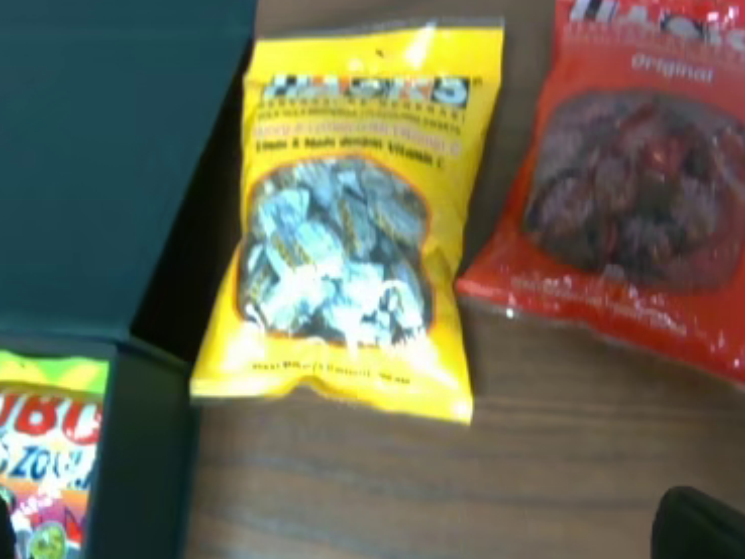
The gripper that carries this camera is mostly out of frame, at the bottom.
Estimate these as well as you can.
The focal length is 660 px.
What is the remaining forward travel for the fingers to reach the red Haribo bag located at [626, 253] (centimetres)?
15.4
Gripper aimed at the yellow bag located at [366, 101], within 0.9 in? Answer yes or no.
No
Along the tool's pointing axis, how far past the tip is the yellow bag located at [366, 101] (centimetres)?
21.0
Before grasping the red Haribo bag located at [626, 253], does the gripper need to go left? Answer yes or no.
No
